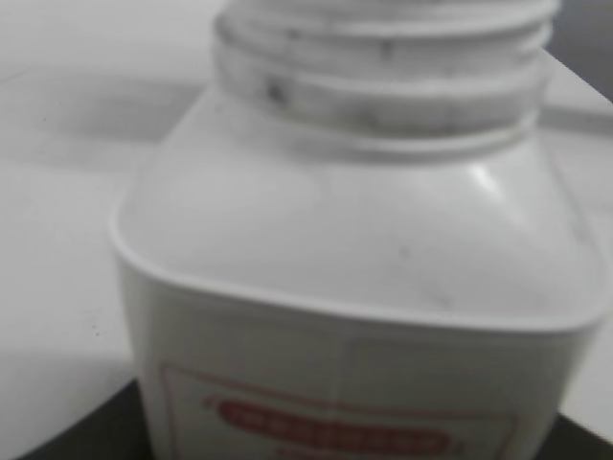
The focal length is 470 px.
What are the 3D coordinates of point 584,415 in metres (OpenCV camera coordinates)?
(0.083, 0.060, 0.141)

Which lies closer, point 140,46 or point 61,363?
point 61,363

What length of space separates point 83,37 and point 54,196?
0.677 feet

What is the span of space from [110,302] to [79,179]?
7.6 centimetres

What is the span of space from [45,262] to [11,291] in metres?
0.01

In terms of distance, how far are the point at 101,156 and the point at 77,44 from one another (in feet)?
0.53

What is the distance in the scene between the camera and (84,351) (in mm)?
134

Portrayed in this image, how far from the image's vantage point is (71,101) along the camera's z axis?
0.862ft

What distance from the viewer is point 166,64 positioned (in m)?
0.33

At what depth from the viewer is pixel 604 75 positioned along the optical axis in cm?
60.8

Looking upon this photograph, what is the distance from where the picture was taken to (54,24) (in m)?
0.36

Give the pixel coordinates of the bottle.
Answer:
(364, 241)

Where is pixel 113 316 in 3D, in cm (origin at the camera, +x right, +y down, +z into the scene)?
(-5.9, 3.1, 14.6)

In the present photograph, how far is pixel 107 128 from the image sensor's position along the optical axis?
0.797 ft

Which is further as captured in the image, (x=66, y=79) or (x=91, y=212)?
(x=66, y=79)

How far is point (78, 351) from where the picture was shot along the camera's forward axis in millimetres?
134

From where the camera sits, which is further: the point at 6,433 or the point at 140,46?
the point at 140,46

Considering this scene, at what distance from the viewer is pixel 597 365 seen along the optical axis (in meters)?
0.16
